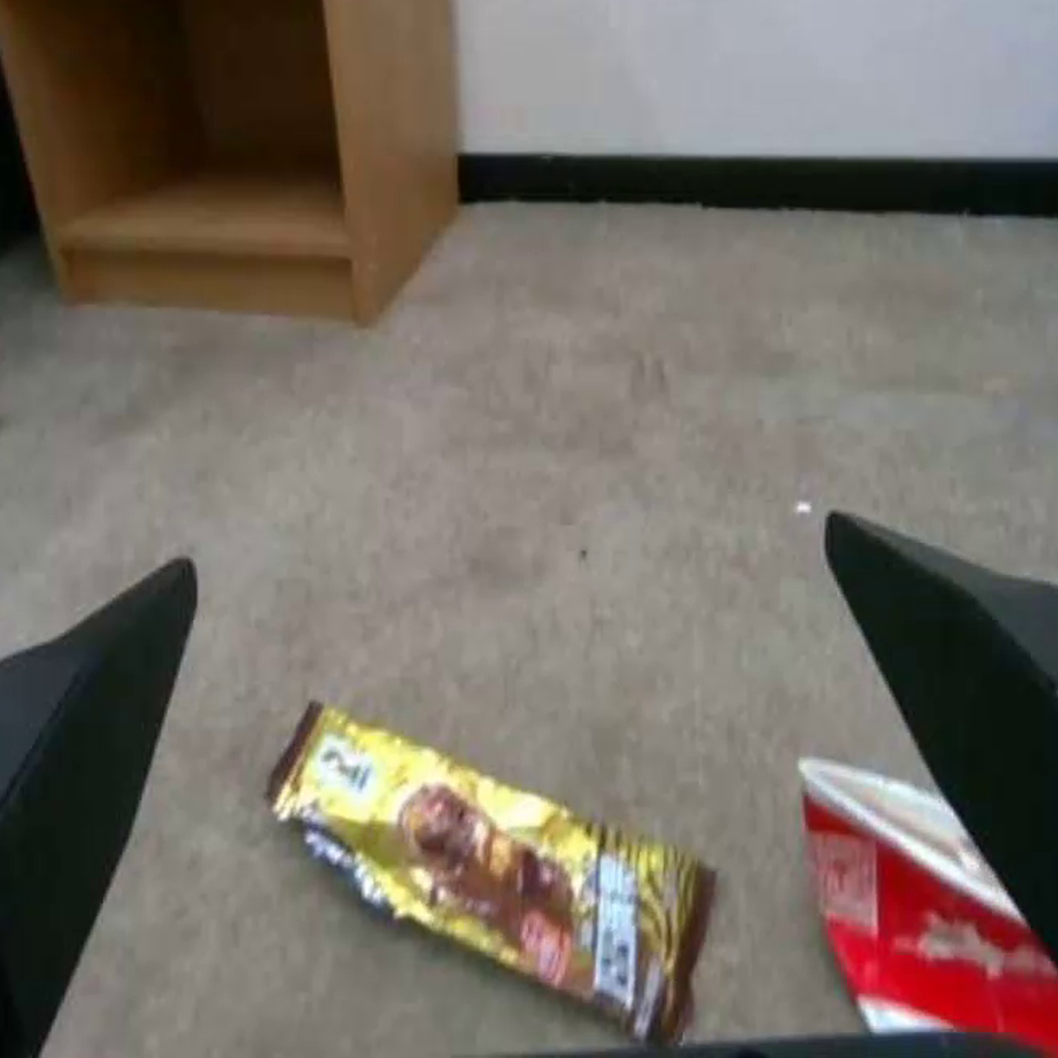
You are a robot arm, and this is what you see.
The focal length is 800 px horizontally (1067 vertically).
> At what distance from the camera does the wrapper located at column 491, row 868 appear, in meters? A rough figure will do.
~0.35 meters.
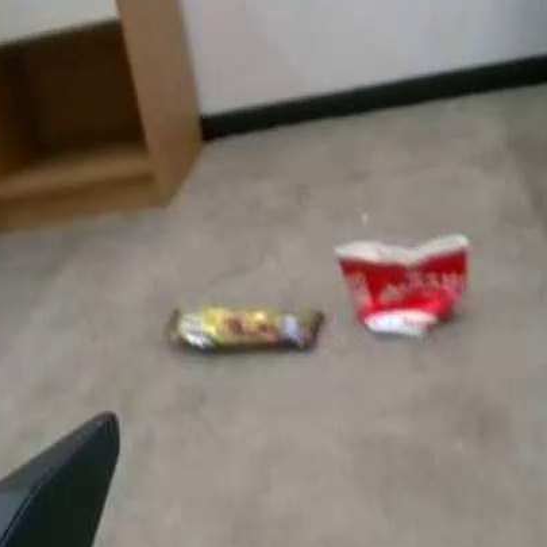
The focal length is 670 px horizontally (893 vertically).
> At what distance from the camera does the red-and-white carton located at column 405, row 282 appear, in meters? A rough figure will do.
~0.81 meters.
